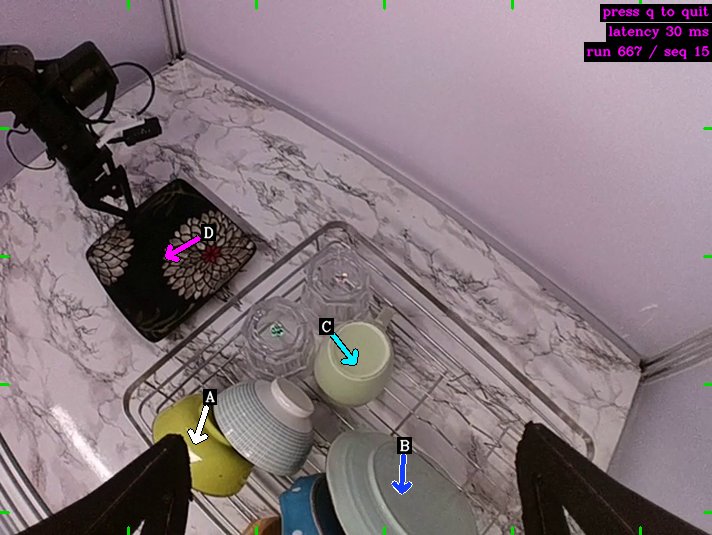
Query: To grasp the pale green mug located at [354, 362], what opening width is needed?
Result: Around 2.8 inches.
